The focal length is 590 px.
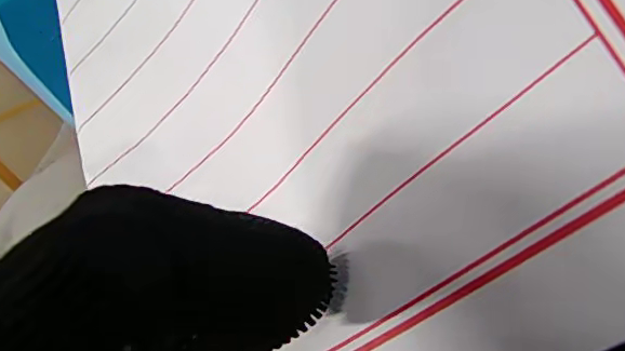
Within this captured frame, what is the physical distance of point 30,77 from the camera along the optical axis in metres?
0.263

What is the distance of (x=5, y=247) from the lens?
1.660 feet

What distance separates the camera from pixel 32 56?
253mm

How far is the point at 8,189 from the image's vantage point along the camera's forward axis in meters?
0.528

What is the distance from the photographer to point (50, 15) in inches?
9.74
